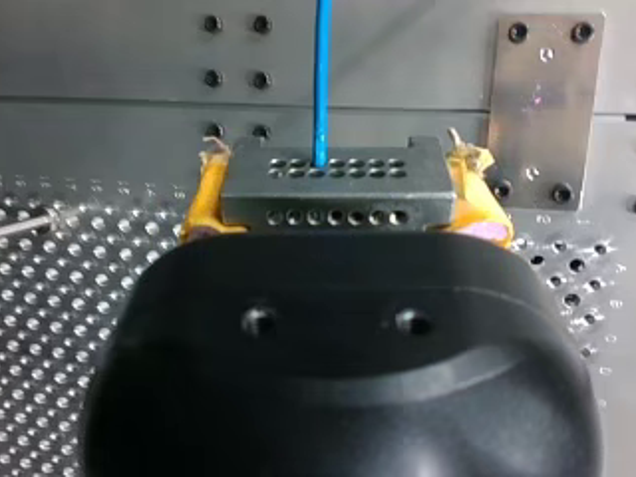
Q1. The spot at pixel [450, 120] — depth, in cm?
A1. Estimated at 33.1 cm.

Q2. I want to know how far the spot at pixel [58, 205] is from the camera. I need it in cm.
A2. 41.0 cm from the camera.

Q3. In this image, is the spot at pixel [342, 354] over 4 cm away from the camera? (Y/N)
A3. Y.

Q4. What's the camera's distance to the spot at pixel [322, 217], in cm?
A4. About 12.3 cm.

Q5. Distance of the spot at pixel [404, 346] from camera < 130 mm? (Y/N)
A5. Y.

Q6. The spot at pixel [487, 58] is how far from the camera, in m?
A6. That's 0.319 m.

